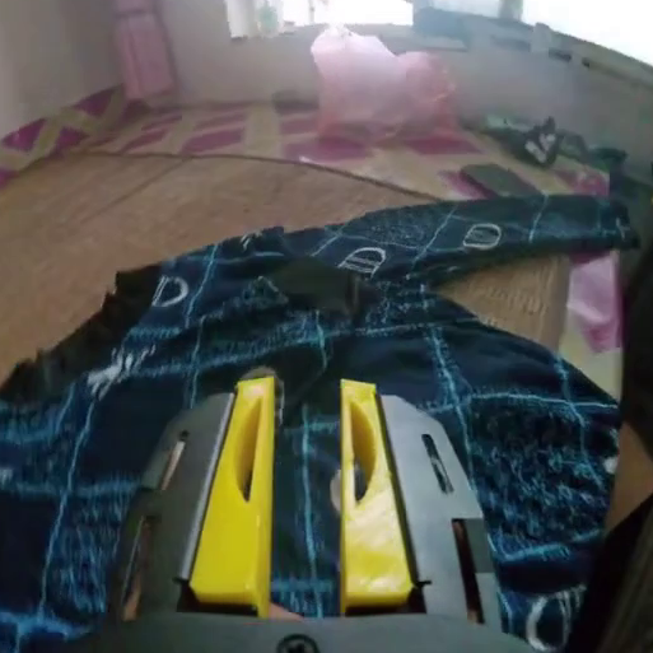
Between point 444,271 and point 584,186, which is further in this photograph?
point 584,186

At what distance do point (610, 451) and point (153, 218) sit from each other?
2.898 ft

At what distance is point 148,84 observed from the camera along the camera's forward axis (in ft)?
5.93

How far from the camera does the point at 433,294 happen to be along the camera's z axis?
44.9 cm

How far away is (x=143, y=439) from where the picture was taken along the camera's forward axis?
13.16 inches

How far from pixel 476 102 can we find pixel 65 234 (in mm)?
1396

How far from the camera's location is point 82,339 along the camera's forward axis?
0.44m

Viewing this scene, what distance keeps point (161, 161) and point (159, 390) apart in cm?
99.7

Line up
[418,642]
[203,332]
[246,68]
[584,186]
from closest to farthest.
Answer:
[418,642] < [203,332] < [584,186] < [246,68]

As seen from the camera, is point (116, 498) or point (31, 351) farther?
point (31, 351)

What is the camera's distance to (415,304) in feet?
1.45

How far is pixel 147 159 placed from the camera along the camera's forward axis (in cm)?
112.5

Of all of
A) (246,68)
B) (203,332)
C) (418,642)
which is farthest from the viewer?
(246,68)

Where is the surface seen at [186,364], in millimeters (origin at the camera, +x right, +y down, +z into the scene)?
(-164, 42, 401)

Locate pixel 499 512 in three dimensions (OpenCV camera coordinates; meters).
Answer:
(0.153, 0.155, 0.264)

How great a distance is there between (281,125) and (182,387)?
4.018 ft

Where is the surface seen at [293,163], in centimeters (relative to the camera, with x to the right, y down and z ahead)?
(-7.9, -40.9, 85.8)

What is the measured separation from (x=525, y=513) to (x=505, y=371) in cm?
14.7

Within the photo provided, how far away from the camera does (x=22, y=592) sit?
204 millimetres

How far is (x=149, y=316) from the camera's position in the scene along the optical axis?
0.46 m

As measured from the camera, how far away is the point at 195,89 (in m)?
1.86

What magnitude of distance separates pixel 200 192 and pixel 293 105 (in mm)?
1080

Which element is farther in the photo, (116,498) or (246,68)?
(246,68)
